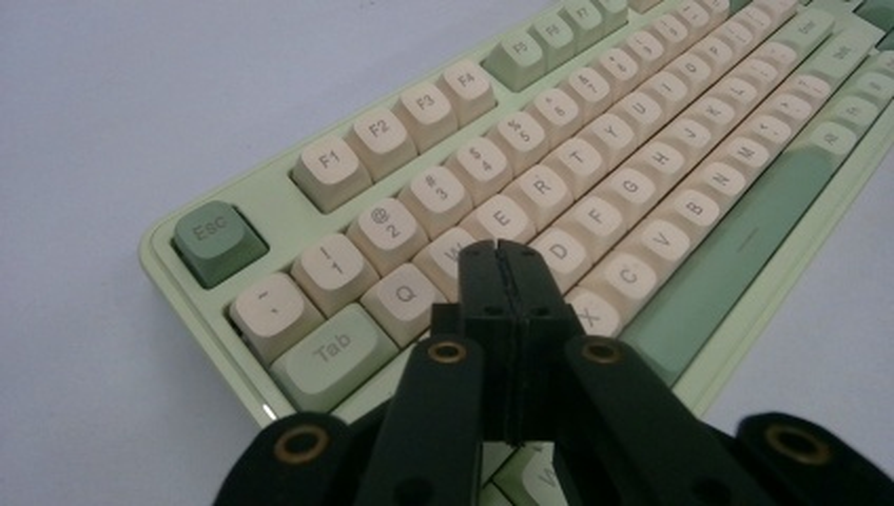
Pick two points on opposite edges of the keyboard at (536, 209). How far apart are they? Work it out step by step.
Physical size ≈ 23.3 cm
Edge pixels: (160, 220), (851, 200)
Size in pixels = √((851 - 160)² + (220 - 200)²) = 691 px
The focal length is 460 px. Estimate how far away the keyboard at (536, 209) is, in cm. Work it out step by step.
Distance = focal length · physical size / size in pixels = 460 · 23.3 / 691 = 15.5 cm
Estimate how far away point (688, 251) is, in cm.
14.0
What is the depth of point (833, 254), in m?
0.179
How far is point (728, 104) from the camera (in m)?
0.176
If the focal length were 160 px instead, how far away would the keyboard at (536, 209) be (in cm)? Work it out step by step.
Distance = focal length · physical size / size in pixels = 160 · 23.3 / 691 = 5.4 cm
